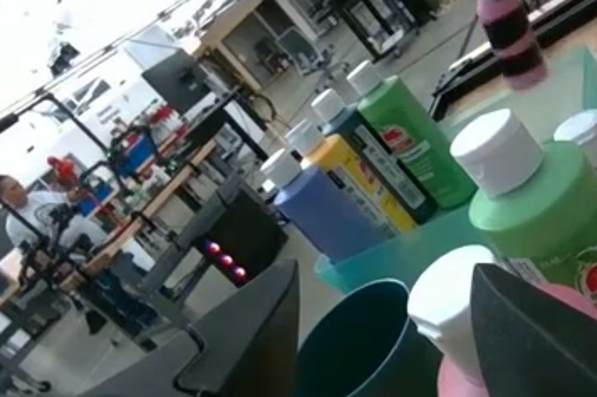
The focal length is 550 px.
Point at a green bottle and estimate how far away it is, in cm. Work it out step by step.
Position in the image: (388, 106)
Edges: (392, 149), (430, 118)
Apparent size = √((430 − 392)² + (149 − 118)²) = 49 px
Physical size ≈ 4.6 cm
Depth = focal length × physical size / apparent size = 550 × 4.6 / 49 = 51.6 cm
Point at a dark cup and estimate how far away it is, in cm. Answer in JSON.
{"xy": [393, 352], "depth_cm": 23.4}
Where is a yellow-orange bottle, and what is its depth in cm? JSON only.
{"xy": [326, 153], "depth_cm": 47.8}
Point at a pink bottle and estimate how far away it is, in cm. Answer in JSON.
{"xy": [440, 315], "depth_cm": 12.6}
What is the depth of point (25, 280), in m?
3.171
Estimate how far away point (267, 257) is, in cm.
350.6
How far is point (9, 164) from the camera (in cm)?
347.4
